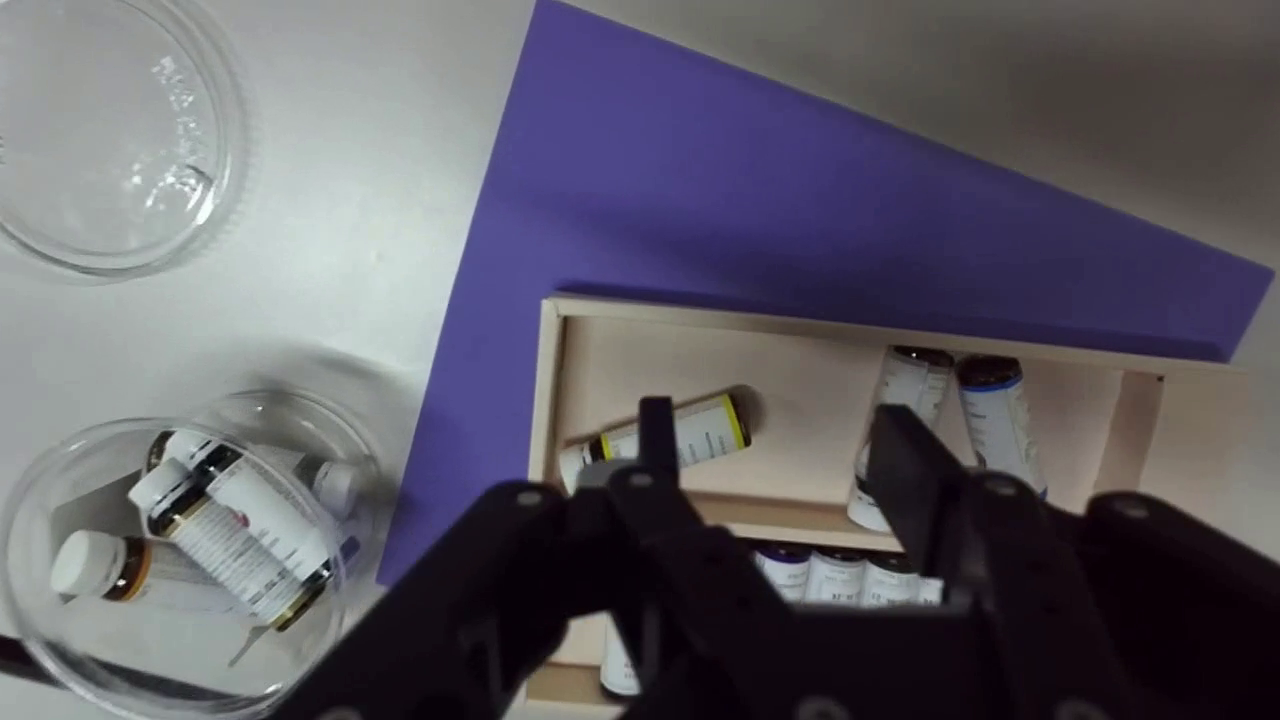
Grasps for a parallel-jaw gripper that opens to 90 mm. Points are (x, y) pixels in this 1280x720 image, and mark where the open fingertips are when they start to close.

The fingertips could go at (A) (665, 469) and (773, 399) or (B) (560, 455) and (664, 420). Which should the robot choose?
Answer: A

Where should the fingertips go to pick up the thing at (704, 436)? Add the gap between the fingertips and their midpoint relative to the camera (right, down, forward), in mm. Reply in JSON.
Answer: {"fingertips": [[659, 440], [762, 402]], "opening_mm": 47, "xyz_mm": [29, 25, 316]}

